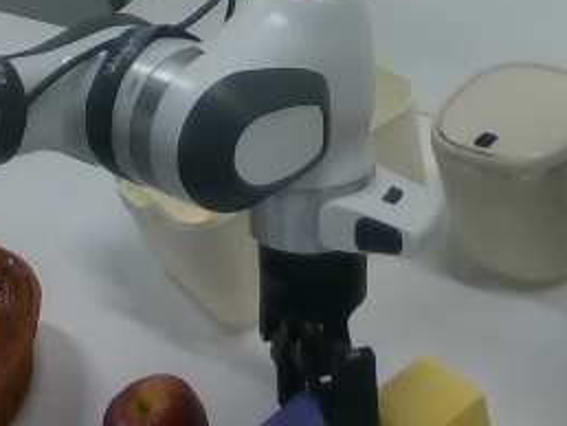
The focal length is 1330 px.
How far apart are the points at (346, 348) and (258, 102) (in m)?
0.21
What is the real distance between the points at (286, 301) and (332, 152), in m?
0.12
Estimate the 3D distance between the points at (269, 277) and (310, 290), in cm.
3.1
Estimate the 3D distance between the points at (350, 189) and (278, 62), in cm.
11.3
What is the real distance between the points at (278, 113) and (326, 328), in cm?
19.0
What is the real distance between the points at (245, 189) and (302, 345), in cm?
18.1
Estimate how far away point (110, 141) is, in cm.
80.4
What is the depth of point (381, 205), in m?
0.86
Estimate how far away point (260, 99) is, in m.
0.77
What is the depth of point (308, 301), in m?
0.89
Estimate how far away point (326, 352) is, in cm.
89.5
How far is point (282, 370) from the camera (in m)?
0.99
